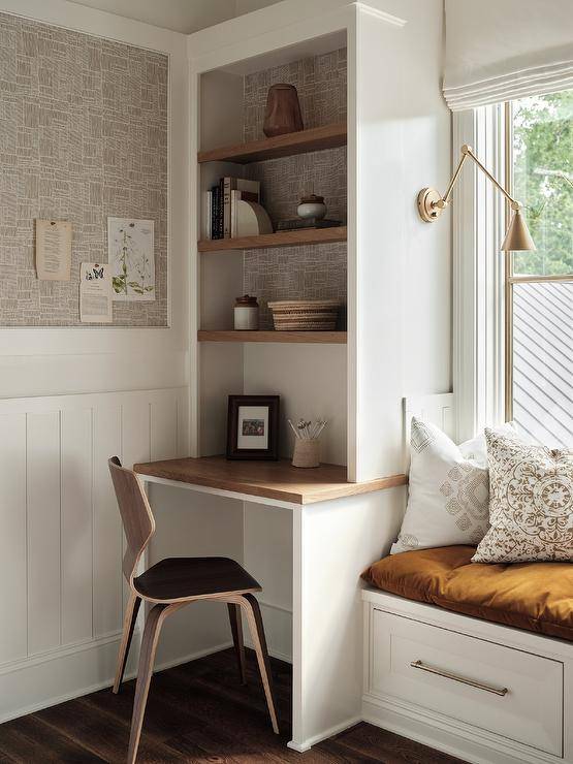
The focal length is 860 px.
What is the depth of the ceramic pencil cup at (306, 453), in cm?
310.9
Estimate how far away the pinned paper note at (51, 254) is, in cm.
293.9
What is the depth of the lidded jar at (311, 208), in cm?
302.3
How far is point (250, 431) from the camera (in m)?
3.330
